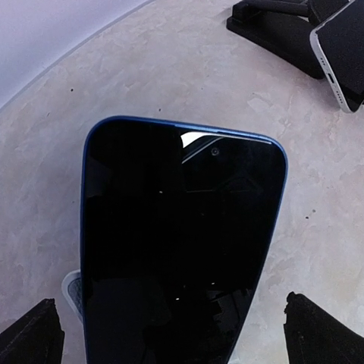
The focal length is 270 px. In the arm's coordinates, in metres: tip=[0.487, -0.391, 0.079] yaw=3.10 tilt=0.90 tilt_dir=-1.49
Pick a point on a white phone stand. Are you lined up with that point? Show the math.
White phone stand: at (72, 292)
Going straight down, the gripper lands at: (174, 314)
Error right in the image ≈ -0.045 m
Error up in the image ≈ 0.008 m
Image right, in the arm's axes = (cos(yaw), sin(yaw)) = (cos(3.10), sin(3.10)) = (-0.999, 0.042)
Image up, in the arm's axes = (-sin(yaw), cos(yaw)) = (-0.042, -0.999)
Move = error right · image right + error up · image up = -0.045 · (-0.999, 0.042) + 0.008 · (-0.042, -0.999) = (0.045, -0.010) m
Target = tip + move = (0.487, -0.391) + (0.045, -0.010) = (0.532, -0.401) m
Length of the move = √(0.045² + (-0.010)²) = 0.046 m
Lined up (within 0.02 m)? 0.046 ≥ 0.02, so no
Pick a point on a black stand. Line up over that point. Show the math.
Black stand: at (276, 35)
Going straight down, the gripper lands at: (174, 314)
Error right in the image ≈ 0.100 m
Error up in the image ≈ 0.227 m
Image right, in the arm's axes = (cos(yaw), sin(yaw)) = (cos(3.10), sin(3.10)) = (-0.999, 0.042)
Image up, in the arm's axes = (-sin(yaw), cos(yaw)) = (-0.042, -0.999)
Move = error right · image right + error up · image up = 0.100 · (-0.999, 0.042) + 0.227 · (-0.042, -0.999) = (-0.109, -0.223) m
Target = tip + move = (0.487, -0.391) + (-0.109, -0.223) = (0.378, -0.614) m
Length of the move = √((-0.109)² + (-0.223)²) = 0.248 m
Lined up before moving (within 0.02 m)? 0.248 ≥ 0.02, so no
